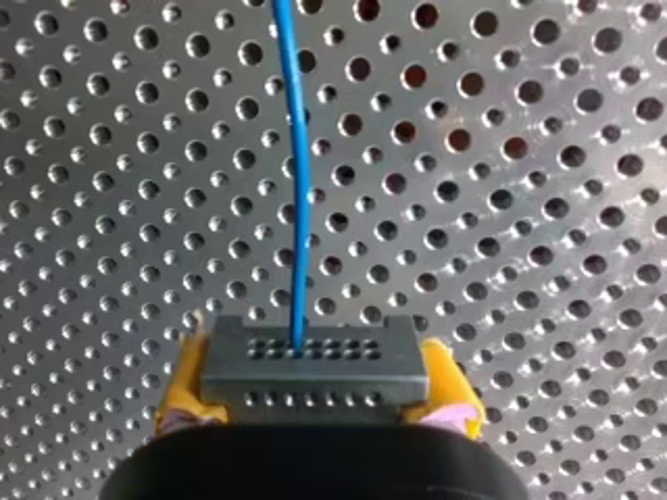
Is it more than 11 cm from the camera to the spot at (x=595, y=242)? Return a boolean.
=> True
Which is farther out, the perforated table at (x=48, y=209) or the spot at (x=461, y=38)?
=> The perforated table at (x=48, y=209).
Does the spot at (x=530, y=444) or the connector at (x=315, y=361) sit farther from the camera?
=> The spot at (x=530, y=444).
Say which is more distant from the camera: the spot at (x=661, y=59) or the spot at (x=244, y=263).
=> The spot at (x=244, y=263).
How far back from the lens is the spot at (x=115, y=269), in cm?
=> 28 cm.
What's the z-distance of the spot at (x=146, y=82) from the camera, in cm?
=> 24 cm.
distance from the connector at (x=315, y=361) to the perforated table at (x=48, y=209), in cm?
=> 20 cm.
